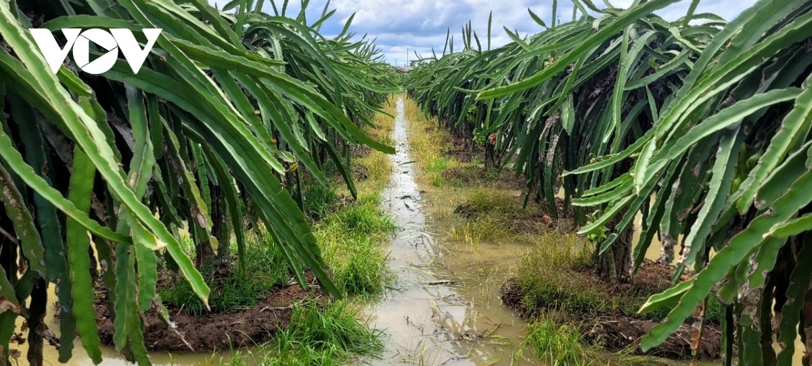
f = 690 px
Guess how far the plant trunk at (614, 256) is from the lens. Use a full sentence.
Answer: The plant trunk at (614, 256) has a depth from the camera of 4.54 metres.
distance from camera to the point at (764, 186)? Use a full sentence.
Answer: The estimated depth of the point at (764, 186) from the camera is 2.01 metres.
Ranking the point at (767, 249) and the point at (731, 135) by distance from the camera, which comes out farther? Use a full sentence.
Answer: Given the point at (767, 249) and the point at (731, 135), the farther one from the lens is the point at (731, 135).
Distance of the point at (767, 249) relative to the plant trunk at (614, 256)? Use a full sentence.
Answer: From the plant trunk at (614, 256) to the point at (767, 249) it is 2.64 metres.
Where along the depth axis is the point at (549, 286), counting from the camera? Use a full sentence.
Answer: The z-distance from the camera to the point at (549, 286) is 4.37 metres.
